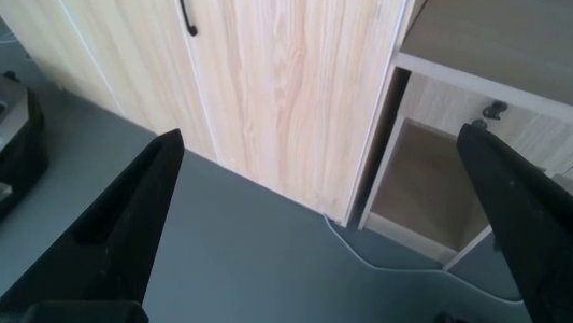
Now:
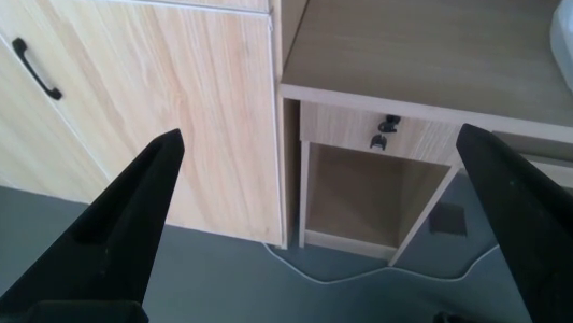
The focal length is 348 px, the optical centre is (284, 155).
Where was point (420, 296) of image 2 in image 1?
[470, 307]
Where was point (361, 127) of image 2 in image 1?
[463, 110]
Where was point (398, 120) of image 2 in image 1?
[505, 107]
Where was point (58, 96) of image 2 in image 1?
[194, 33]
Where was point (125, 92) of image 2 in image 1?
[253, 38]
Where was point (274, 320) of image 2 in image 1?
[320, 287]
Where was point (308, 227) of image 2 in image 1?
[372, 210]
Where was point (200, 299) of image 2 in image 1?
[257, 250]
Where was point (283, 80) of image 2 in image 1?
[401, 49]
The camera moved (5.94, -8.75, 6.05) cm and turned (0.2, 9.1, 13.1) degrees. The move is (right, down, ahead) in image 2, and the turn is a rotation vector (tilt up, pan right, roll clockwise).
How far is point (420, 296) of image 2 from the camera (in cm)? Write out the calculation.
Match in image 1: (470, 307)
Lens distortion: small
Corrected for the turn = (470, 307) rotated by (-0.2, -9.1, -13.1) degrees = (431, 260)
Parallax in y = 260 - 296 = -36 px
Pixels from centre = 260 - 155 = 105 px
Depth = (focal length · move down - pixels from centre · move ahead) / parallax = (348 · (-8.75) - 105 · 6.05) / (-36) = (-3045 - 635.25) / (-36) = -3680.25 / (-36) = 102.2 cm
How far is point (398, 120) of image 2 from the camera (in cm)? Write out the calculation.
Match in image 1: (505, 107)
Lens distortion: small
Corrected for the turn = (505, 107) rotated by (-0.2, -9.1, -13.1) degrees = (420, 73)
Parallax in y = 73 - 120 = -47 px
Pixels from centre = 73 - 155 = -82 px
Depth = (focal length · move down - pixels from centre · move ahead) / parallax = (348 · (-8.75) - (-82) · 6.05) / (-47) = (-3045 - (-496.1)) / (-47) = -2548.9 / (-47) = 54.2 cm
